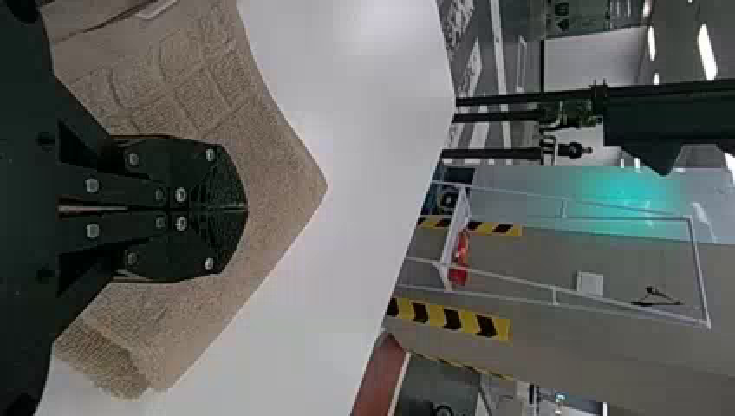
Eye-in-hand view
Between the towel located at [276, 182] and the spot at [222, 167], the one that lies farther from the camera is the towel located at [276, 182].
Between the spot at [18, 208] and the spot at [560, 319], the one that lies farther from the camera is the spot at [560, 319].
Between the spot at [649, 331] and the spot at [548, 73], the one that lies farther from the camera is the spot at [548, 73].
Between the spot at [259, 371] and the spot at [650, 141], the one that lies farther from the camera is the spot at [650, 141].
